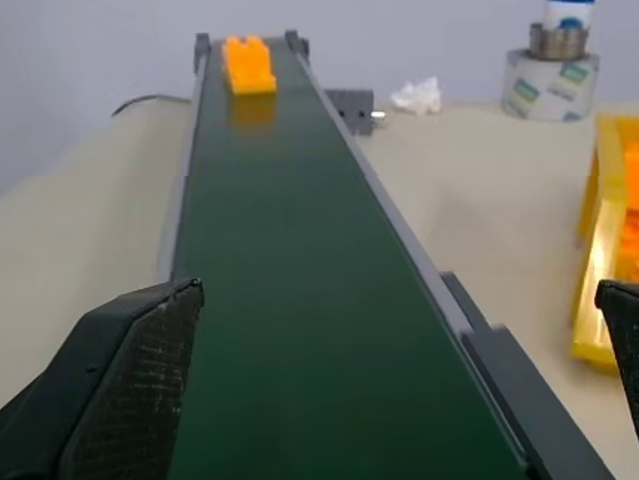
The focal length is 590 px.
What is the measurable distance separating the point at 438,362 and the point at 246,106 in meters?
0.291

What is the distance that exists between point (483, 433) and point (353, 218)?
0.393 feet

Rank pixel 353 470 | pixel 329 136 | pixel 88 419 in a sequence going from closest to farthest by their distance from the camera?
pixel 88 419 → pixel 353 470 → pixel 329 136

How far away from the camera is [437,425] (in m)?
0.134

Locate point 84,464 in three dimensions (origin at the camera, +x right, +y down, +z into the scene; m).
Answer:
(-0.024, 0.023, 0.061)

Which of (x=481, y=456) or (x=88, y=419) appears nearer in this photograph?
(x=88, y=419)

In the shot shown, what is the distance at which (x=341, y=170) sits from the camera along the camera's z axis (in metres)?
0.285

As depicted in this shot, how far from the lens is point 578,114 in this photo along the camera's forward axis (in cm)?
59.6

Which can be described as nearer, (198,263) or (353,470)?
(353,470)

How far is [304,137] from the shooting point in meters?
0.336

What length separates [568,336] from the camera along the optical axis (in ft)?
0.917

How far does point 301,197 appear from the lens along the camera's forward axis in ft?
0.844

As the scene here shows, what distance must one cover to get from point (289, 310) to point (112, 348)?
10.7 centimetres

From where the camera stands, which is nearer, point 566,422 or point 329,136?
point 566,422

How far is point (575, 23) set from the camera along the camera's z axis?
1.872 ft

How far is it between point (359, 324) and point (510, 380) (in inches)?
1.82

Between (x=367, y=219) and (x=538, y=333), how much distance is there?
11.3cm

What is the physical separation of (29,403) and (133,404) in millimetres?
13

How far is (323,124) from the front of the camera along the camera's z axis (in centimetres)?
36.1

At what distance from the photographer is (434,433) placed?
0.434 ft

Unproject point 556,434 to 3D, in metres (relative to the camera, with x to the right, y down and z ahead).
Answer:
(0.052, 0.043, 0.127)

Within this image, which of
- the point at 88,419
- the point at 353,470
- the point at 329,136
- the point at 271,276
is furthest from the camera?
the point at 329,136

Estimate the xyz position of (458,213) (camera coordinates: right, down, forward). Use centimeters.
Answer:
(9.7, -1.8, 40.8)
